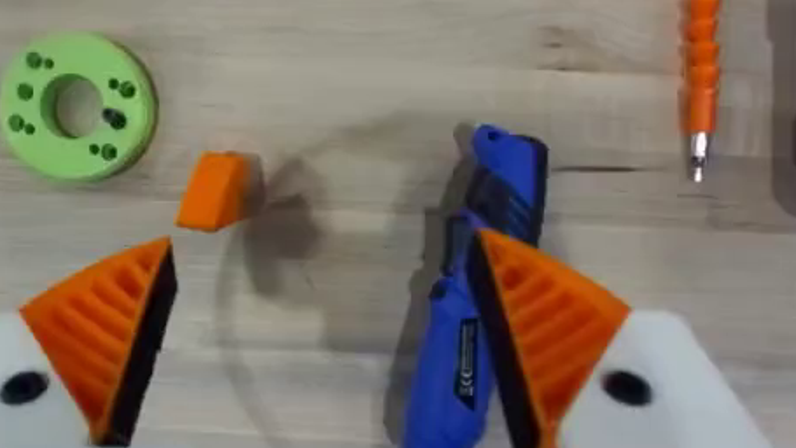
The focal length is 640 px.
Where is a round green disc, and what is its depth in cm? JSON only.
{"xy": [63, 58], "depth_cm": 37.5}
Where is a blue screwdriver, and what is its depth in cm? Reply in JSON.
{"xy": [502, 207], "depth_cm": 35.7}
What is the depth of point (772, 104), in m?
0.387
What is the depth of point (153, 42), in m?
0.393
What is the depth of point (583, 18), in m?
0.387
